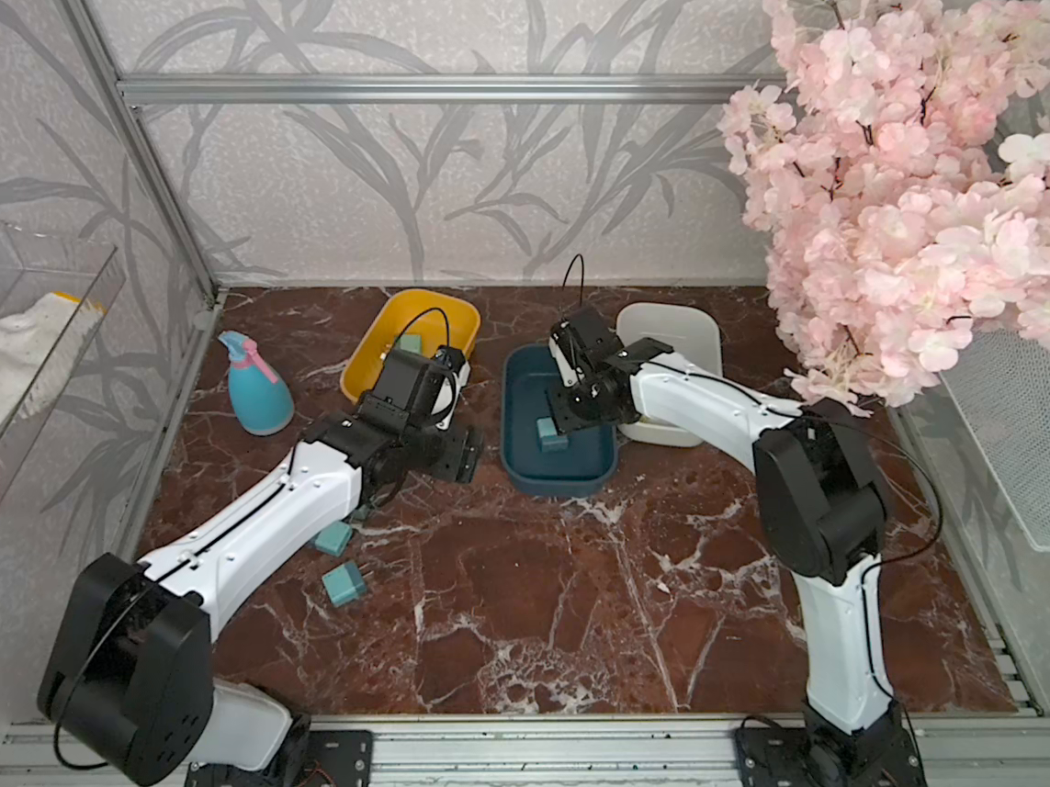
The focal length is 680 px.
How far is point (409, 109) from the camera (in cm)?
101.2
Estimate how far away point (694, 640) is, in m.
0.842
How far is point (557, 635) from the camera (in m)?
0.847
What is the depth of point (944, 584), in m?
0.886
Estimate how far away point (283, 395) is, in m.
1.031
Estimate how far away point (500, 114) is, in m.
1.018
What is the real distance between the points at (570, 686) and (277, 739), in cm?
34.2
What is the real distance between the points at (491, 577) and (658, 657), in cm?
22.8
